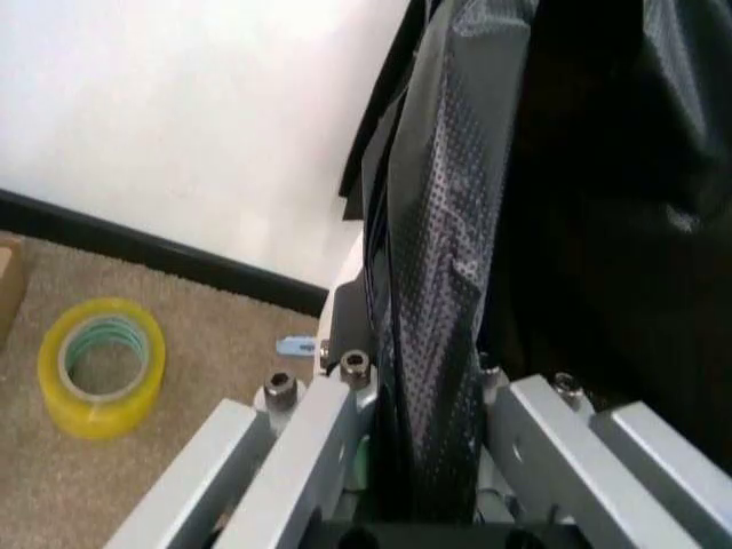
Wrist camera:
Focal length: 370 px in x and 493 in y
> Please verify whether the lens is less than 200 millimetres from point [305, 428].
Yes.
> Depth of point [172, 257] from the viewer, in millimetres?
Approximately 521 millimetres.
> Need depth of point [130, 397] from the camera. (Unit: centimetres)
Approximately 41.3 centimetres.
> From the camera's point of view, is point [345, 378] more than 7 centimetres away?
Yes.
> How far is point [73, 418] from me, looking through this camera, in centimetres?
Approximately 38.3 centimetres.
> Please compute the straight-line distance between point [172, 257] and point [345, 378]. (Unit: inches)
Approximately 19.8 inches.
